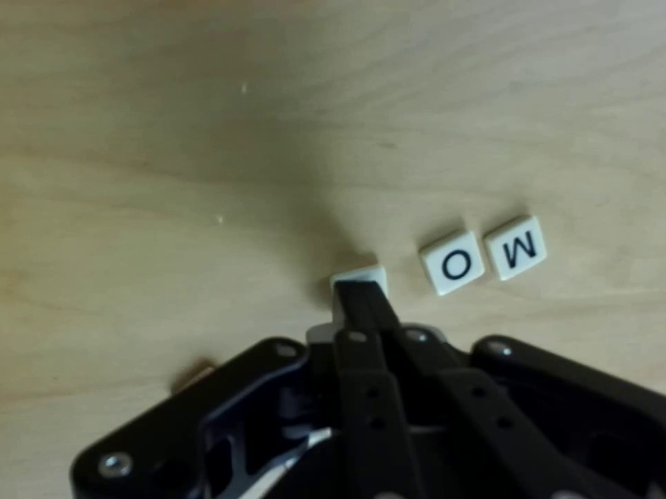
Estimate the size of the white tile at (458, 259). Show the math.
True size ≈ 2.0 cm
Edges: (428, 275), (479, 249)
Size in the image = √((479 − 428)² + (275 − 249)²) = 57 px
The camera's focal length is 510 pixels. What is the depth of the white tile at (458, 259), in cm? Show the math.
Depth = focal length × true size / size in the image = 510 × 2.0 / 57 = 17.9 cm
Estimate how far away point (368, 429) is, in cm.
8.7
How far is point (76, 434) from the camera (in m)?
0.18
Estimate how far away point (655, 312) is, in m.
0.21
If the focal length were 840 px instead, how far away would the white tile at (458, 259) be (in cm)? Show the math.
Depth = focal length × true size / size in the image = 840 × 2.0 / 57 = 29.5 cm
